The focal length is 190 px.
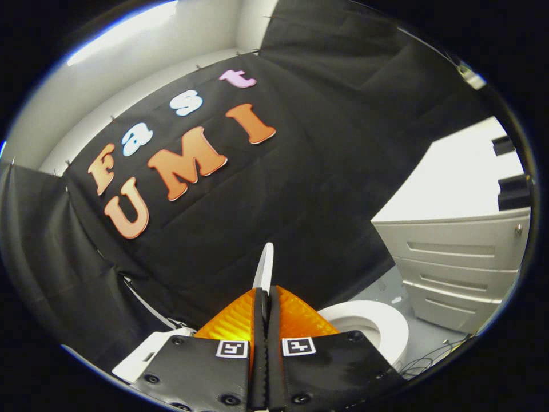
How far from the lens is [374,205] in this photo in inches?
40.23

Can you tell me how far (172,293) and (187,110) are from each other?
1.334m

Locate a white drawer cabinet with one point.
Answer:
(460, 269)

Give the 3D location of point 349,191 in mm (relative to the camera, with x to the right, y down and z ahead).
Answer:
(428, -94, 1006)

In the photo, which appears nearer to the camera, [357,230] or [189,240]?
[189,240]

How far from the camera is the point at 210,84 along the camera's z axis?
0.963 m

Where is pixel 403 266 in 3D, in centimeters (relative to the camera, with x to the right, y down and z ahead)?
(39.8, 20.4, 44.6)

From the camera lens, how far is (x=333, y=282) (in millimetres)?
985

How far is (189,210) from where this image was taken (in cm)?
90.6

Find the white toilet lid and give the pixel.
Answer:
[266, 265]

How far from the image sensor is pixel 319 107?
3.335 ft

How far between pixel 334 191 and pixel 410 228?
2.228ft

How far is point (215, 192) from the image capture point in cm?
92.4

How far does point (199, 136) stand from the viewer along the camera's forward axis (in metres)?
0.925

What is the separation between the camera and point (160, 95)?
3.027 feet

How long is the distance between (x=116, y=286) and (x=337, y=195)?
1.458 m

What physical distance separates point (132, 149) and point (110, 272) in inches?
35.56
